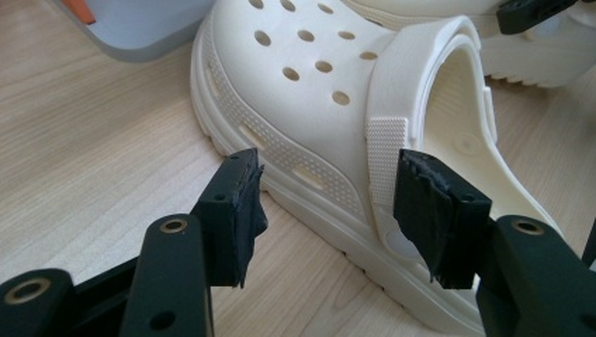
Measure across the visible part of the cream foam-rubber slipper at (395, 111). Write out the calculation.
Real size ≈ 12.7 cm
Edge pixels: (303, 222), (470, 22)
Size in the image = √((470 - 303)² + (222 - 22)²) = 261 px
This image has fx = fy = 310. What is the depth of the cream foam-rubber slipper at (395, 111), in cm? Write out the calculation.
Distance = focal length · real size / size in the image = 310 · 12.7 / 261 = 15.1 cm
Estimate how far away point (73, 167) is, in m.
0.16
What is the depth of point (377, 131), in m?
0.12
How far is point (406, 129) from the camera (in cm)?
11.6
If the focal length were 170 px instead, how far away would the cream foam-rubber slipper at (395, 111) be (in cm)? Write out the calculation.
Distance = focal length · real size / size in the image = 170 · 12.7 / 261 = 8.3 cm
